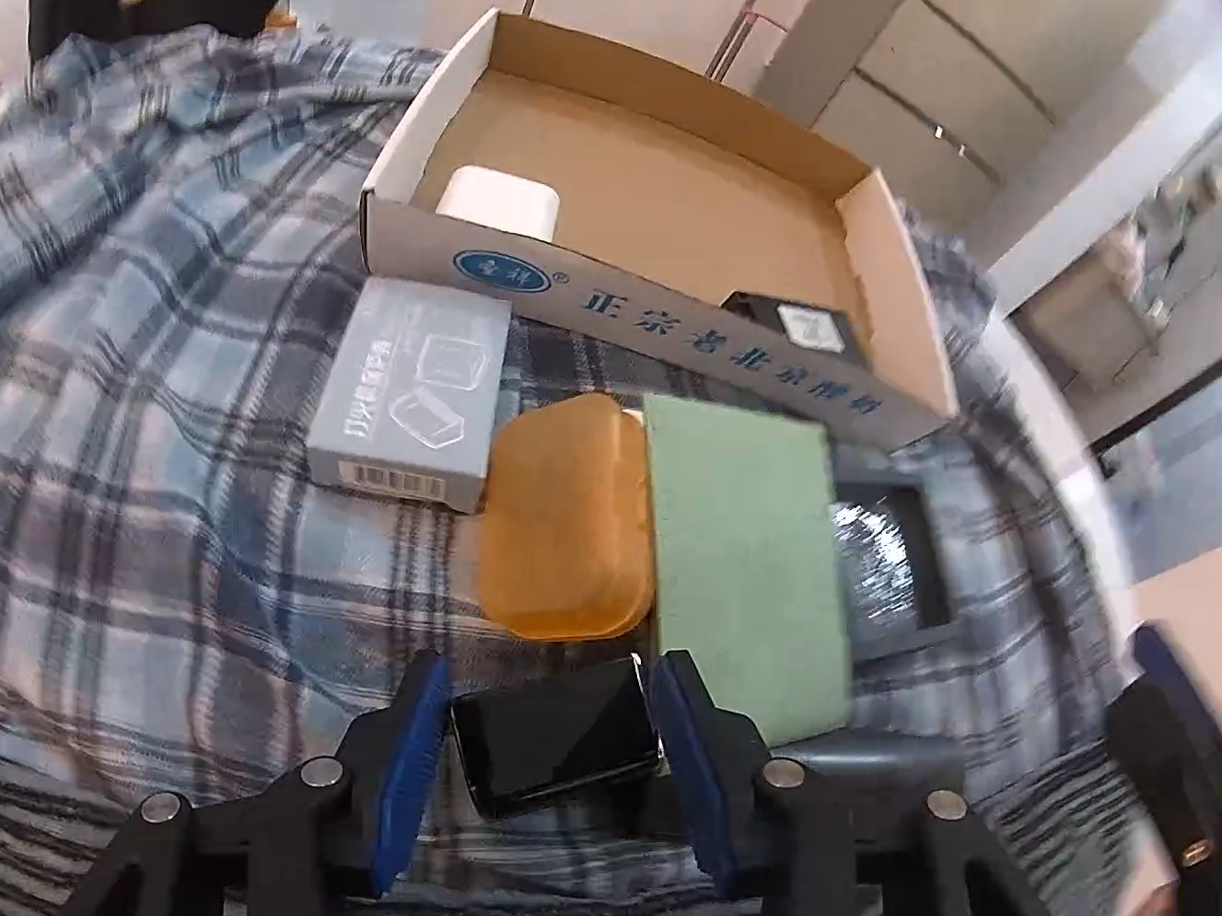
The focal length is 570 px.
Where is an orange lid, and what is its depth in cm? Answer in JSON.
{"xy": [567, 531], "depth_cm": 12.8}
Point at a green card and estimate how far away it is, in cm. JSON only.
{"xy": [747, 578], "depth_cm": 14.2}
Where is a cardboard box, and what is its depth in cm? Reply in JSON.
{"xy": [903, 284], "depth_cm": 22.9}
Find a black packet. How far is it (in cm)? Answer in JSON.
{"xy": [801, 324], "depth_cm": 20.8}
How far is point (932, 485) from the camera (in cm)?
22.0
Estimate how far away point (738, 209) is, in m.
0.25
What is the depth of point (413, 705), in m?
0.10
